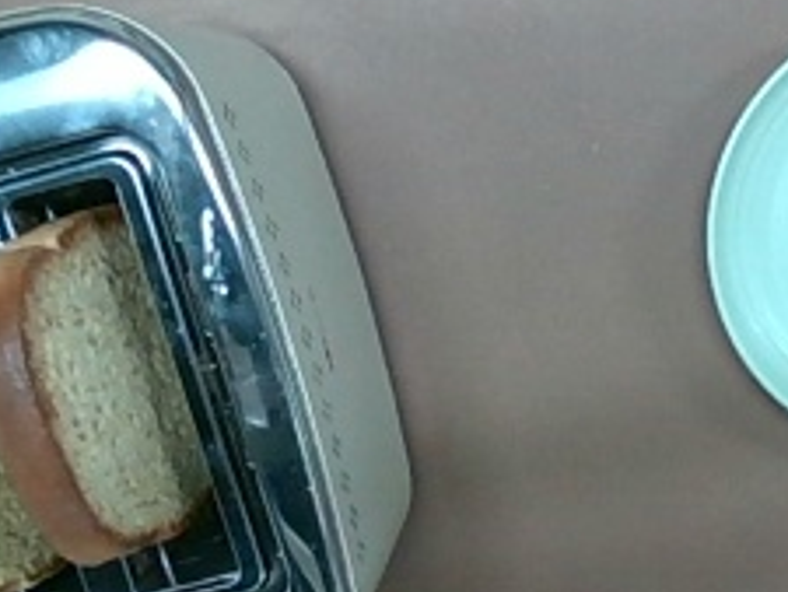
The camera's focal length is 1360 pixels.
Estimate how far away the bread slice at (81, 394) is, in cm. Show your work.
Physical size ≈ 10.1 cm
Endpoints: (28, 233), (133, 549)
Size in the image = √((133 − 28)² + (549 − 233)²) = 333 px
Distance from the camera = focal length × physical size ÷ size in the image = 1360 × 10.1 ÷ 333 = 41.2 cm
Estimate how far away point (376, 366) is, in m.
0.573
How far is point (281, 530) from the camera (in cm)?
44.7
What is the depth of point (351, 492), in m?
0.481
